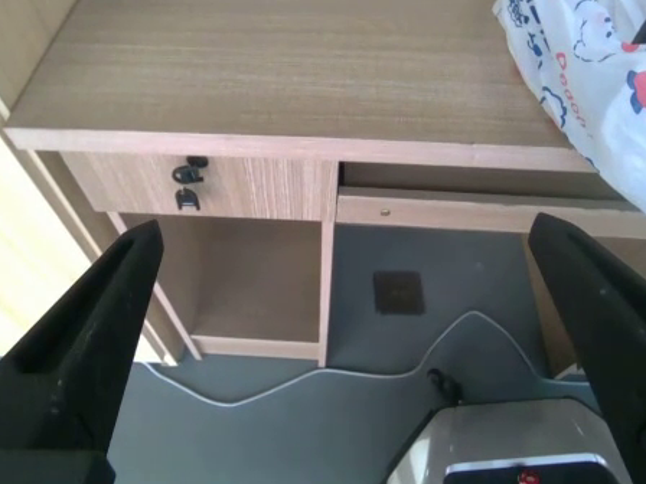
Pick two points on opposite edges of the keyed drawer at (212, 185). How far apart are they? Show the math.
Physical span ≈ 27.7 cm
Edge pixels: (77, 180), (333, 191)
Apparent span = √((333 − 77)² + (191 − 180)²) = 256 px
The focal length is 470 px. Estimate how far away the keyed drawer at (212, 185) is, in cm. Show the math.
Depth = focal length × physical span ÷ apparent span = 470 × 27.7 ÷ 256 = 50.9 cm
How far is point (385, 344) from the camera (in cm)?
103.9
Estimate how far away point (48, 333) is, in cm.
9.1
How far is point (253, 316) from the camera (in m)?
0.95
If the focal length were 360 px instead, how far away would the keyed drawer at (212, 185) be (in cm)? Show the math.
Depth = focal length × physical span ÷ apparent span = 360 × 27.7 ÷ 256 = 39.0 cm
